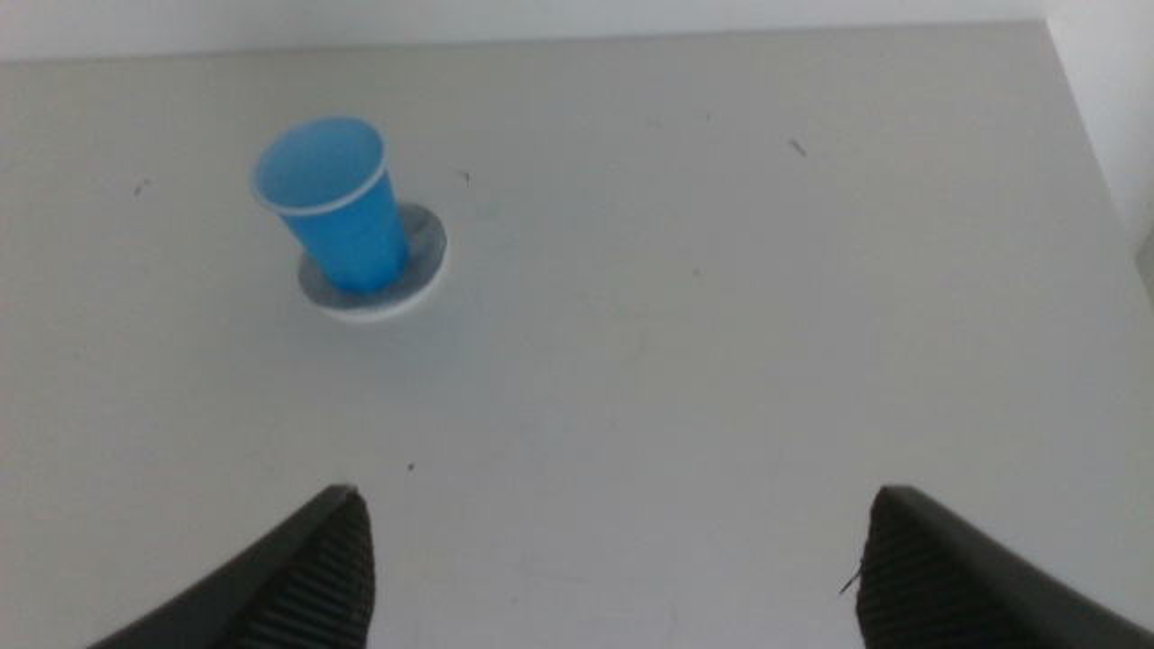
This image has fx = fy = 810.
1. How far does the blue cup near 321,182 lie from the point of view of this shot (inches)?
17.0in
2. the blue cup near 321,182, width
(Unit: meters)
0.057m
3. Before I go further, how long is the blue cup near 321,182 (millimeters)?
93mm
